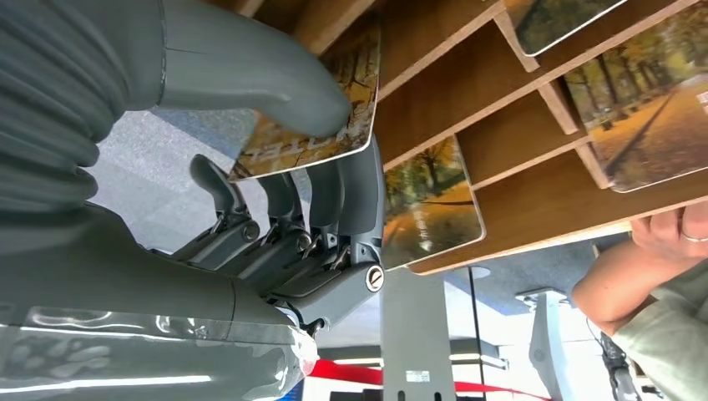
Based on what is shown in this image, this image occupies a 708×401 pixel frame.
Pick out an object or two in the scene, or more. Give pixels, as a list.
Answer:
- rack (518,125)
- card (292,147)

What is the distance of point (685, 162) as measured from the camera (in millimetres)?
158
